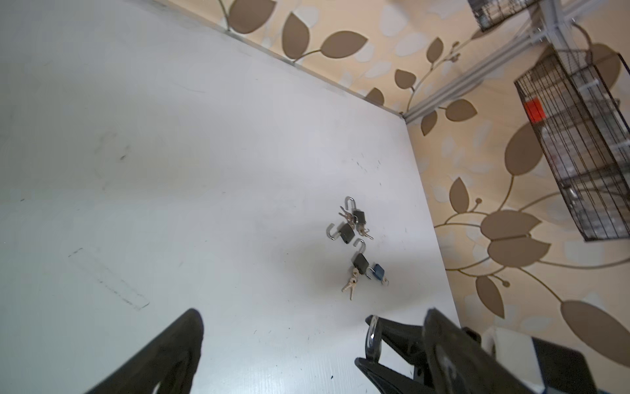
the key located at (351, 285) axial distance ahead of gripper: 260 mm
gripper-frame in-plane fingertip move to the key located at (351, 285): Right 78 mm, down 261 mm
